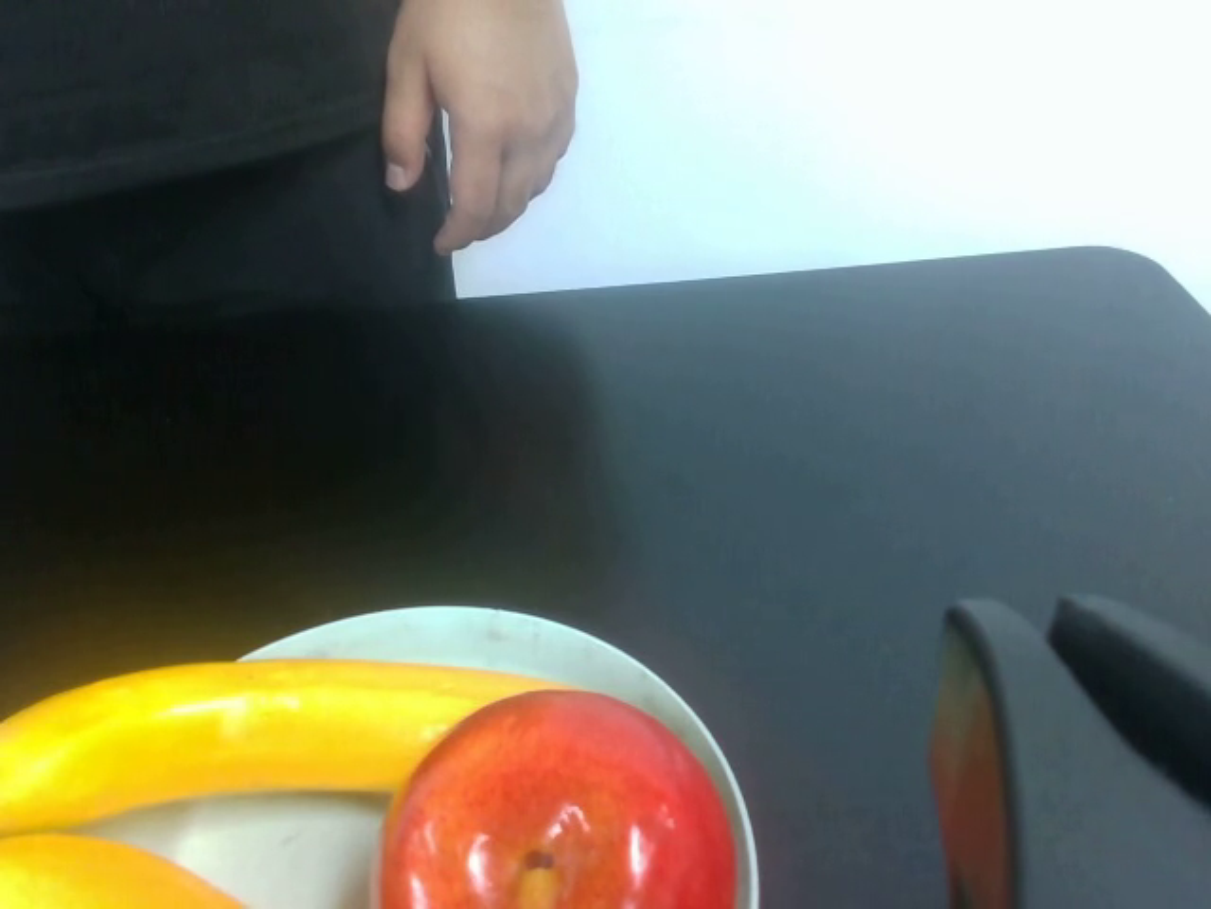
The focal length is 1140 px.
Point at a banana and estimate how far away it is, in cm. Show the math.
Position in the image: (199, 730)
Edge pixels: (269, 661), (284, 791)
Size in pixels = sqrt((284 - 269)**2 + (791 - 661)**2) = 131 px
Real size ~ 3.5 cm
Depth = focal length * real size / size in pixels = 1140 * 3.5 / 131 = 30.5 cm
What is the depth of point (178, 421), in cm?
51.9
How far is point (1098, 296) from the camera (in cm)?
57.7
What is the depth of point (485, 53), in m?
0.474
